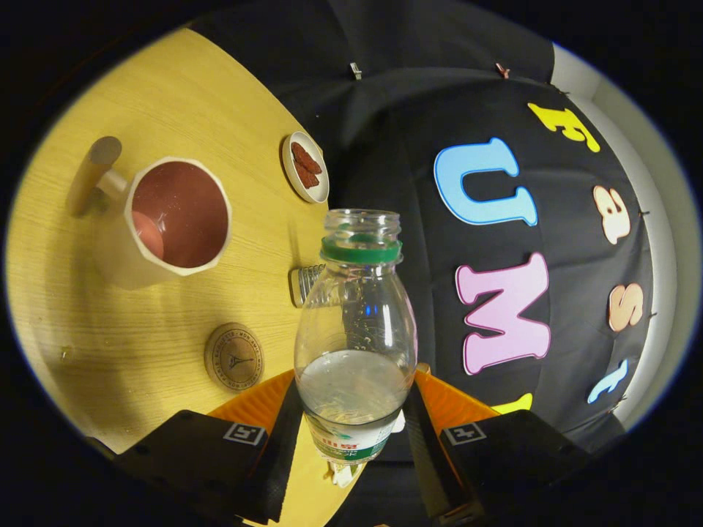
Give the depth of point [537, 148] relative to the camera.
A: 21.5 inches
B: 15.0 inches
A

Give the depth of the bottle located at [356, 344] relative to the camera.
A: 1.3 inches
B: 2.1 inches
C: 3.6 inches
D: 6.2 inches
C

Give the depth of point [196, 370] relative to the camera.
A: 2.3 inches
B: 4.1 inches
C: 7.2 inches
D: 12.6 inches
C

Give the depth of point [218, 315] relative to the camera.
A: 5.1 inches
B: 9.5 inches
B

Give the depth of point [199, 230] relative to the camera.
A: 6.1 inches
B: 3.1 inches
A

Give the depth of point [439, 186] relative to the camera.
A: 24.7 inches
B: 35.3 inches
A

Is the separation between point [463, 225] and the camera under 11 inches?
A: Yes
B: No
B

